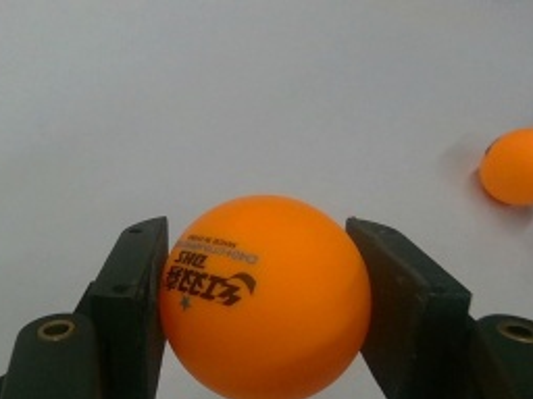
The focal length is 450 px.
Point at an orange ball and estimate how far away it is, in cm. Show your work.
Location: (527, 161)
Edge pixels: (525, 129), (525, 204)
Size in the image = 204 - 129 = 75 px
Physical size ≈ 3.8 cm
Distance = focal length × physical size / size in the image = 450 × 3.8 / 75 = 22.8 cm
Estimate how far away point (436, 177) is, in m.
0.25
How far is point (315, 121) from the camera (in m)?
0.25
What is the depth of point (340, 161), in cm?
24.2
